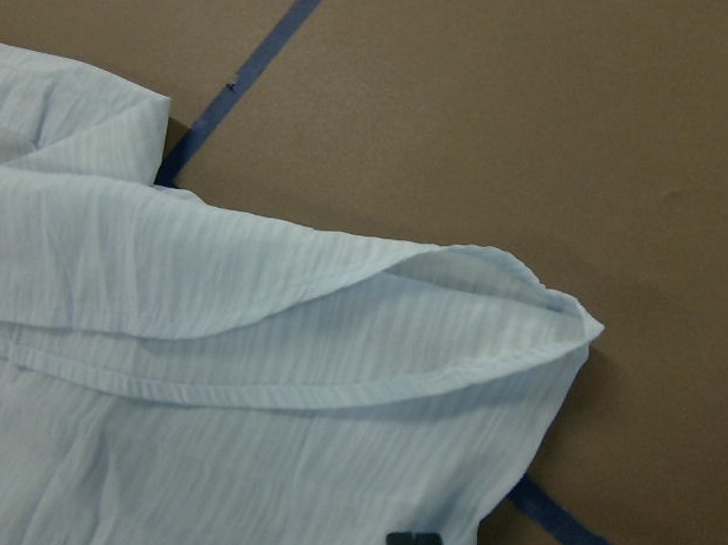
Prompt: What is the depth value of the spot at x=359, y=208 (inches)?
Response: ~8.0 in.

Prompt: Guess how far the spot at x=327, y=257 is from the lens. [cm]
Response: ~17.8 cm.

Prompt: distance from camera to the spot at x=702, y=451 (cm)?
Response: ~16.0 cm.

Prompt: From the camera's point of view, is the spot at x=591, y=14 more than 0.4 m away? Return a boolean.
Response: False

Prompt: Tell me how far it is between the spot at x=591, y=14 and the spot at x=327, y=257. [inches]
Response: ~5.3 in.

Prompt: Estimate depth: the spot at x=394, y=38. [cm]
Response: ~21.8 cm.

